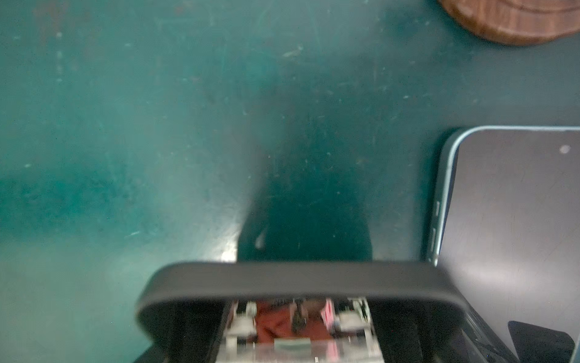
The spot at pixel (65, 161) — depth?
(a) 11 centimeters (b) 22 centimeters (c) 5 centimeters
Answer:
a
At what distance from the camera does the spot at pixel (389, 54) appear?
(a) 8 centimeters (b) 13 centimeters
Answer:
a
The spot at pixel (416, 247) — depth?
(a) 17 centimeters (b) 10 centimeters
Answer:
b
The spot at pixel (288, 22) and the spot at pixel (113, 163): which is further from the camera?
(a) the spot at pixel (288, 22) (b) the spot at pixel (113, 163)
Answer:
b
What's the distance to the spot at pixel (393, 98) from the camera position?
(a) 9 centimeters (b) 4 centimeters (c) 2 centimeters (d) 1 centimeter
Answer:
a
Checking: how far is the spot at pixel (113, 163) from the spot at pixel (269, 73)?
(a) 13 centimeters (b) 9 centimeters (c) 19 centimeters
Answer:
b
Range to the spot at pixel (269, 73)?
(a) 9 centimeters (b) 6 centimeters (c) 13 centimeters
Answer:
a
